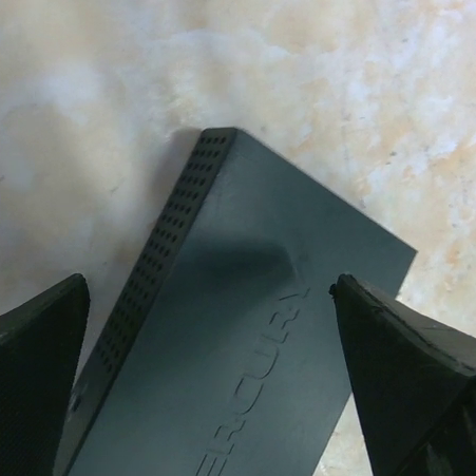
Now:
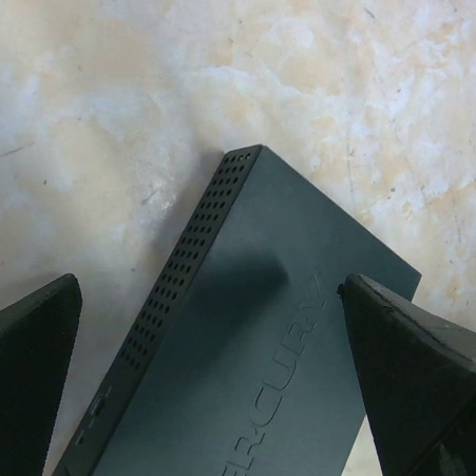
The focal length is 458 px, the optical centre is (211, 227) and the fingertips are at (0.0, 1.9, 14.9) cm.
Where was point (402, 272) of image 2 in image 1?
[396, 252]
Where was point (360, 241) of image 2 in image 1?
[351, 224]
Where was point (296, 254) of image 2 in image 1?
[278, 244]
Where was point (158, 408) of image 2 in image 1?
[134, 407]
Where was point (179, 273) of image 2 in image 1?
[151, 271]
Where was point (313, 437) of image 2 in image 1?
[296, 421]
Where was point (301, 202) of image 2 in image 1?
[282, 189]
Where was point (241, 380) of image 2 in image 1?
[220, 371]
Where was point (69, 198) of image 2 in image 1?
[29, 195]
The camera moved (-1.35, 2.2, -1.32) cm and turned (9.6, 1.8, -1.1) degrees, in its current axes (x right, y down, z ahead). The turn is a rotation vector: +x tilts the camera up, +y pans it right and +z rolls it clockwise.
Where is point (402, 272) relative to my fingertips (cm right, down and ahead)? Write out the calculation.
Match in image 1: (396, 252)
Lens distortion: small
Corrected for the turn = (396, 252) rotated by (-9.6, -1.8, 1.1) degrees = (382, 333)
Disparity in y = 333 - 272 = 61 px
Pixels from centre = 333 - 227 = 106 px
Depth = (focal length * move down - pixels from centre * move ahead) / disparity = (458 * 2.2 - 106 * (-1.32)) / 61 = (1007.6 - (-139.92)) / 61 = 1147.52 / 61 = 18.8 cm
Right of the camera = (x - centre x) * depth / focal length = (402 - 211) * 18.8 / 458 = 7.8 cm
Down from the camera = (y - centre y) * depth / focal length = (272 - 227) * 18.8 / 458 = 1.8 cm
Offset = (right, down, depth) - fingertips = (7.8, 1.8, 18.8) - (0.0, 1.9, 14.9) = (7.8, -0.1, 3.9) cm
Would the fingertips close on that exact spot? no
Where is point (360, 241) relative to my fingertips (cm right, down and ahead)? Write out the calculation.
Match in image 1: (351, 224)
Lens distortion: small
Corrected for the turn = (351, 224) rotated by (-9.6, -1.8, 1.1) degrees = (336, 304)
Disparity in y = 304 - 241 = 63 px
Pixels from centre = 304 - 227 = 77 px
Depth = (focal length * move down - pixels from centre * move ahead) / disparity = (458 * 2.2 - 77 * (-1.32)) / 63 = (1007.6 - (-101.64)) / 63 = 1109.24 / 63 = 17.6 cm
Right of the camera = (x - centre x) * depth / focal length = (360 - 211) * 17.6 / 458 = 5.7 cm
Down from the camera = (y - centre y) * depth / focal length = (241 - 227) * 17.6 / 458 = 0.5 cm
Offset = (right, down, depth) - fingertips = (5.7, 0.5, 17.6) - (0.0, 1.9, 14.9) = (5.7, -1.4, 2.7) cm
Would the fingertips close on that exact spot? no
